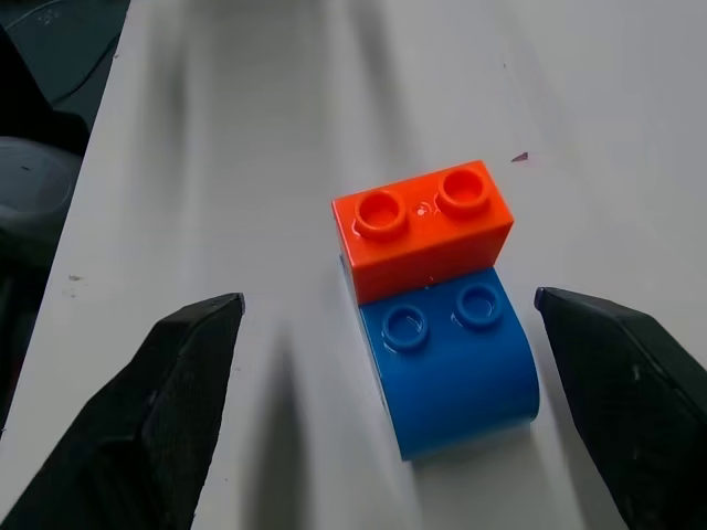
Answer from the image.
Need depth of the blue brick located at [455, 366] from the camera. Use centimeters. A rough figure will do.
roughly 9 cm
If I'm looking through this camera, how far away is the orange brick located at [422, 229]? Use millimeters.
roughly 89 mm
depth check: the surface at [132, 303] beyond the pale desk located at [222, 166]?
no
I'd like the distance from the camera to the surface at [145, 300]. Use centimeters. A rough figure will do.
roughly 14 cm
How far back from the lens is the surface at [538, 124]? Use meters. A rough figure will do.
roughly 0.16 m
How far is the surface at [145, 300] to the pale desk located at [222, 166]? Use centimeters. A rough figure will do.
roughly 6 cm
